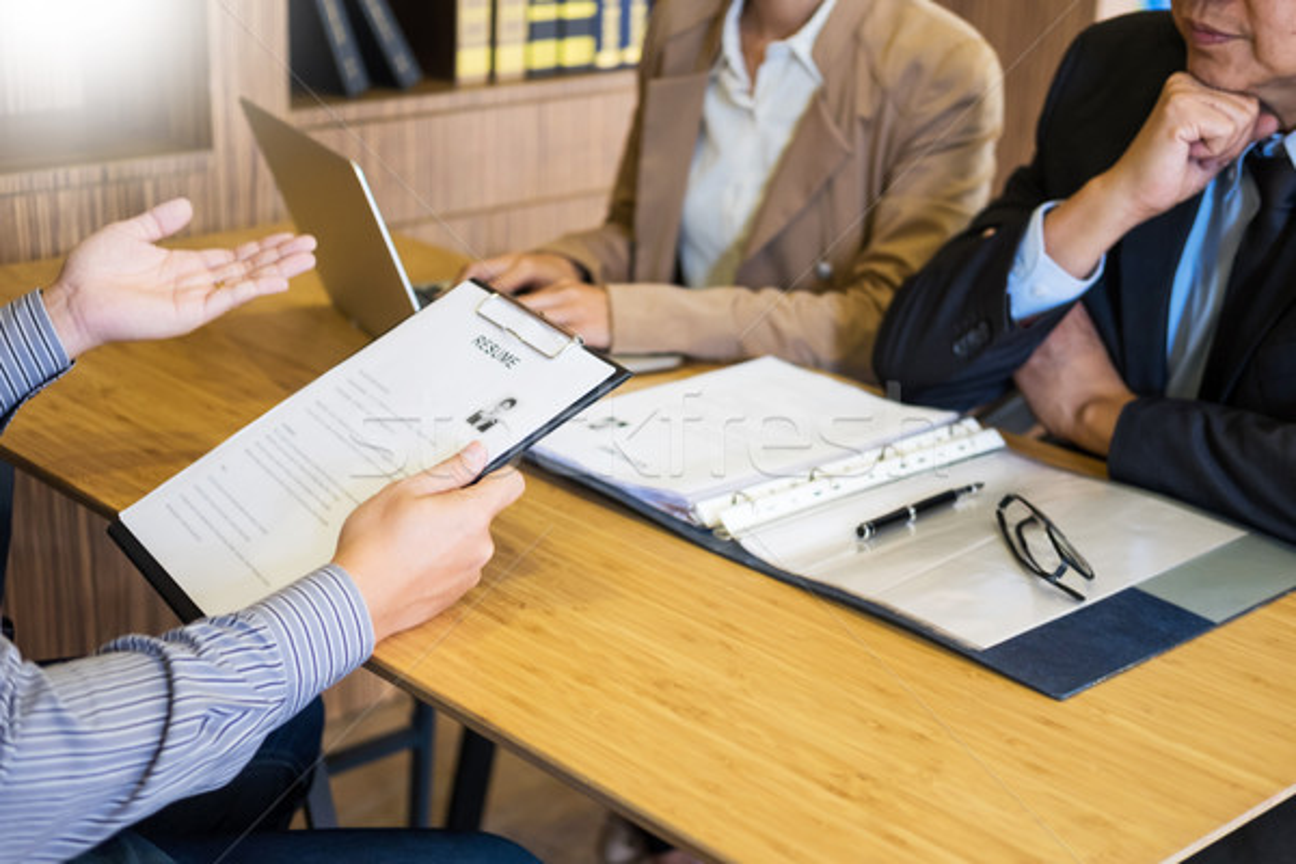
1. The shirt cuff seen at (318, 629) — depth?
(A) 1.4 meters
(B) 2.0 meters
(A)
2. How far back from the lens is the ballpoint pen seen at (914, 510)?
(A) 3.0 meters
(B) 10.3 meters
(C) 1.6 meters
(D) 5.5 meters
(C)
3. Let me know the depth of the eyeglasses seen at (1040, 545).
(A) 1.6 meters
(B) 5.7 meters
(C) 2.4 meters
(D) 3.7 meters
(A)
